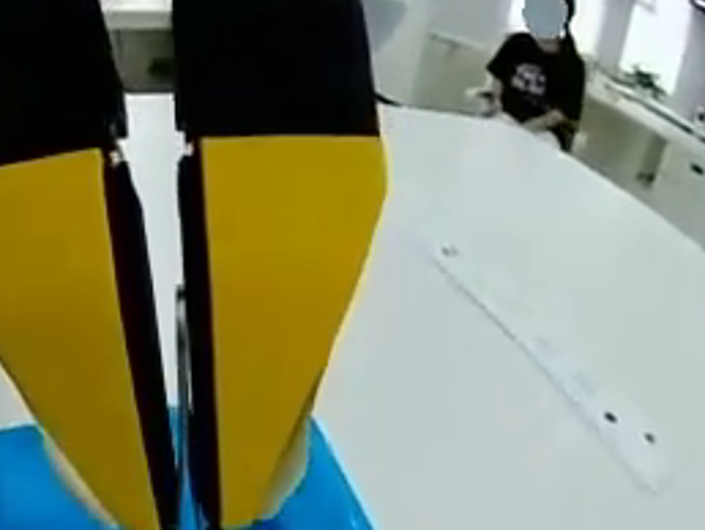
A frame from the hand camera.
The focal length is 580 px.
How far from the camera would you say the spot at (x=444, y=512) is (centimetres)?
25.0 cm.
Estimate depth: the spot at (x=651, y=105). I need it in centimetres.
416.7 cm.
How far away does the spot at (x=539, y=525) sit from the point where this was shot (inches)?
10.1 in.
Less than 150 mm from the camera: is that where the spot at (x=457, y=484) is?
No.
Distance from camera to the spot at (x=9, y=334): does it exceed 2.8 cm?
Yes.
